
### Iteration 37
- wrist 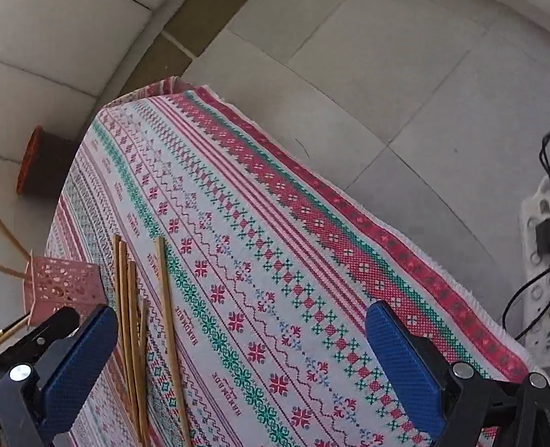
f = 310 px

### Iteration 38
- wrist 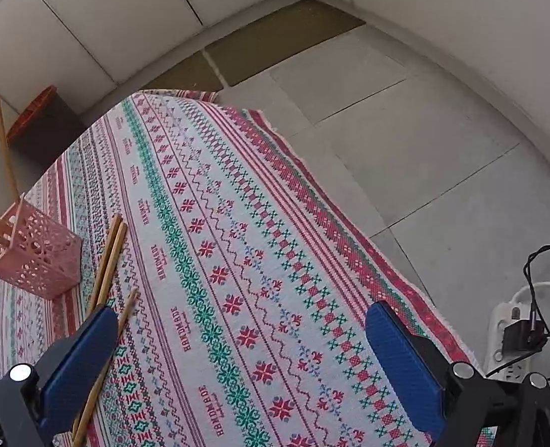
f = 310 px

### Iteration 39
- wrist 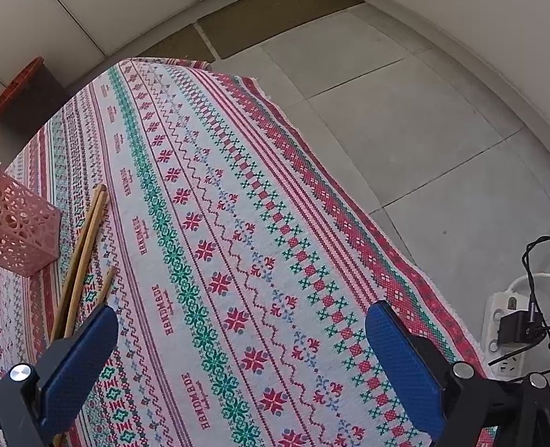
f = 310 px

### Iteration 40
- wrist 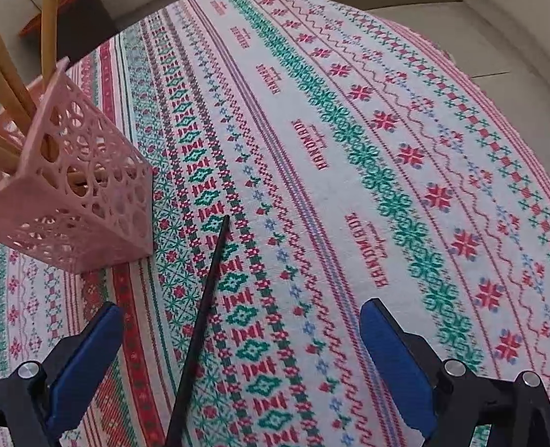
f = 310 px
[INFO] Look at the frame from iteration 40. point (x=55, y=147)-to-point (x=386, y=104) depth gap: 7.4 cm

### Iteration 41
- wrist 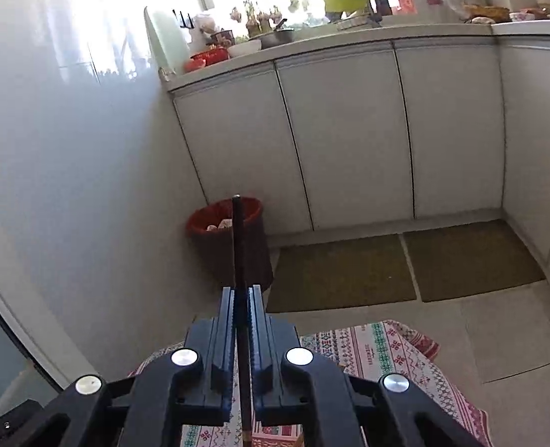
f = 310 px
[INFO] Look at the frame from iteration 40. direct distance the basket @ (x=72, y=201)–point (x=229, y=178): 9.2 cm
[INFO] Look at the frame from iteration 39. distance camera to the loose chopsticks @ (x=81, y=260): 24.8 cm
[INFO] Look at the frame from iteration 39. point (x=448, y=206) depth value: 43.7 cm
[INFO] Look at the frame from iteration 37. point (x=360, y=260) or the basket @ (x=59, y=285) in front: Point (x=360, y=260)
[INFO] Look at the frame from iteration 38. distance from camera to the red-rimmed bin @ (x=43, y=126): 74.2 cm
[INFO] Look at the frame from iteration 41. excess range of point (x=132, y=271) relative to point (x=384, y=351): 29.8 cm
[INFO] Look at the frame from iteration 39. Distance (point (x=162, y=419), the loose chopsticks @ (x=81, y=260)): 16.5 cm
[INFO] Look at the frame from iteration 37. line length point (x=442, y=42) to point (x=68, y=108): 122.8 cm
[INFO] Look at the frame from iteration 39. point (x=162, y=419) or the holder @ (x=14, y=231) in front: Point (x=162, y=419)
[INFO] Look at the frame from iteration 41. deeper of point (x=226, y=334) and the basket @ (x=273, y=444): The basket @ (x=273, y=444)
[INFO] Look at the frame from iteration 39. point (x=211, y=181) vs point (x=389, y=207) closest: Point (x=211, y=181)
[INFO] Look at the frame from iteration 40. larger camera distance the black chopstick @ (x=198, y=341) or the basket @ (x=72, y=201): The black chopstick
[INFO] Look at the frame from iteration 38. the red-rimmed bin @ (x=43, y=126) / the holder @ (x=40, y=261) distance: 78.0 cm
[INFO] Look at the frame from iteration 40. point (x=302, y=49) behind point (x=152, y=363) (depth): 7.3 cm
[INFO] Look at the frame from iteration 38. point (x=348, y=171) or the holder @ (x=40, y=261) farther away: Point (x=348, y=171)
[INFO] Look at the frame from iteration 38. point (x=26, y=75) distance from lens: 77.5 cm
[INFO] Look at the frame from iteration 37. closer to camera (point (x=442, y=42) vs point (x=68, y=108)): Point (x=442, y=42)
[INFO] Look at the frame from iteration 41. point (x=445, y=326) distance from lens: 75.0 cm
